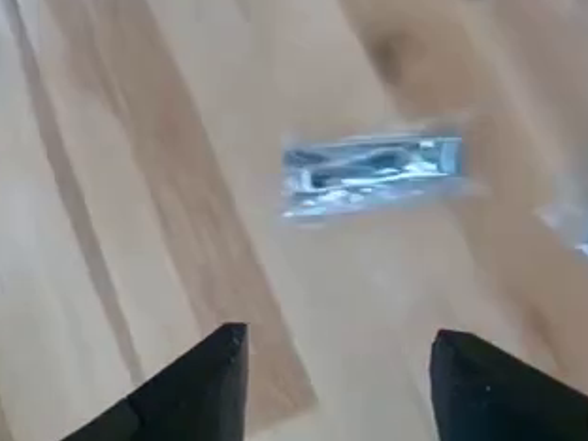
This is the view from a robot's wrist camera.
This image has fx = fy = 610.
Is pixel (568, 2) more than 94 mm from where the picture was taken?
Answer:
Yes
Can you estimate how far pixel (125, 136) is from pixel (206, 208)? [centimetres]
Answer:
Roughly 7.0 cm.
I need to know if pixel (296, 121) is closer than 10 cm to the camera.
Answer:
No
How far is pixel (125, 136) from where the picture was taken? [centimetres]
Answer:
Estimated at 33.0 cm.
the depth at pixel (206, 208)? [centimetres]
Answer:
Close to 29.9 cm.
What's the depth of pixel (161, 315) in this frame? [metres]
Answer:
Depth: 0.309 m.
